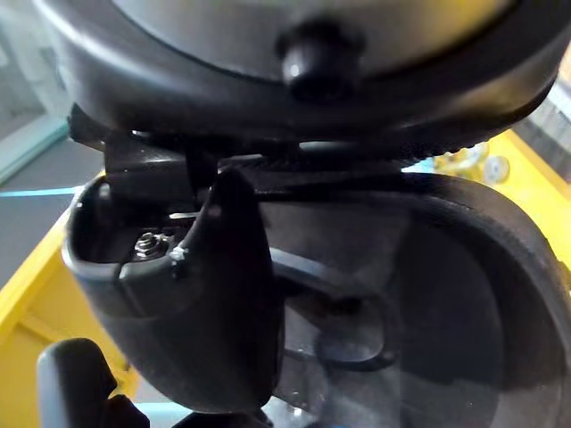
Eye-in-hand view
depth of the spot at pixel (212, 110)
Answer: The depth of the spot at pixel (212, 110) is 2 in.
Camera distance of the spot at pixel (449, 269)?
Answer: The z-distance from the camera to the spot at pixel (449, 269) is 3 in.
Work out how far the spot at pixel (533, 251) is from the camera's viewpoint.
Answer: In camera coordinates, the spot at pixel (533, 251) has a depth of 3 in.
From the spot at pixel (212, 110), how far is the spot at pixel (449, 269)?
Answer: The spot at pixel (212, 110) and the spot at pixel (449, 269) are 3 in apart.
